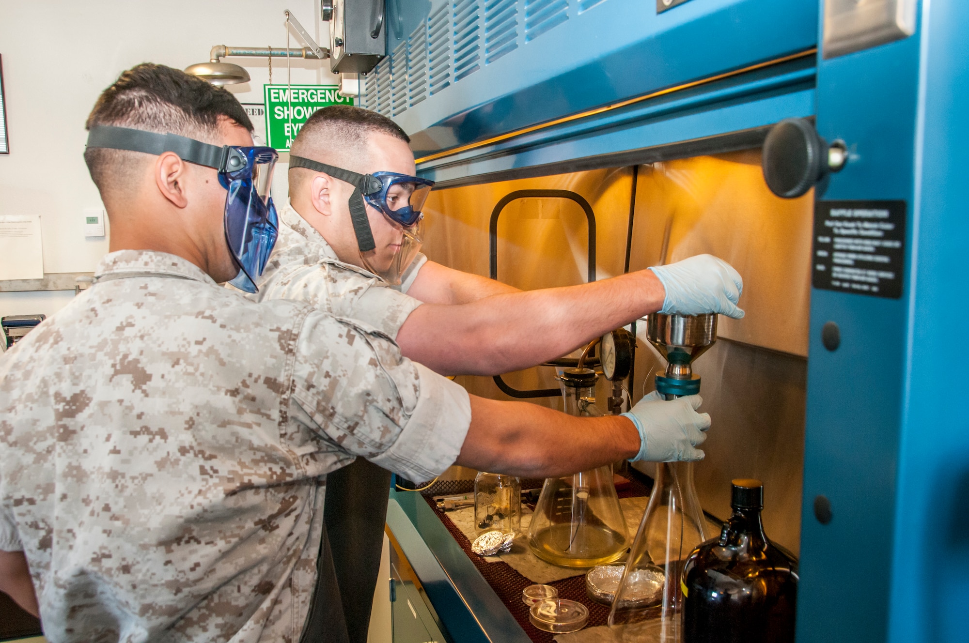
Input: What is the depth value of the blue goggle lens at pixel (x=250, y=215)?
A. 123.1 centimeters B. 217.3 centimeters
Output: A
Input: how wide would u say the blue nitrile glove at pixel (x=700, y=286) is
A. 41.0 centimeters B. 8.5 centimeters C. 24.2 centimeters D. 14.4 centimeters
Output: B
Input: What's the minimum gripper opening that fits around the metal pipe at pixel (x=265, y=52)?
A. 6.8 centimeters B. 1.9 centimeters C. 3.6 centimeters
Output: C
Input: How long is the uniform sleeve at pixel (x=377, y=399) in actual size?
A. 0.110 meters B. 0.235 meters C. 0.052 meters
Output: B
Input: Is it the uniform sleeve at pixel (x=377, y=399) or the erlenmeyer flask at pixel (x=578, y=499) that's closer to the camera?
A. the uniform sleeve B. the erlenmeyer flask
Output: A
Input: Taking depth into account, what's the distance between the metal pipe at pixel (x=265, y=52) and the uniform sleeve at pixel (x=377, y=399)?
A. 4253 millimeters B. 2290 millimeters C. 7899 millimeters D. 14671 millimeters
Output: B
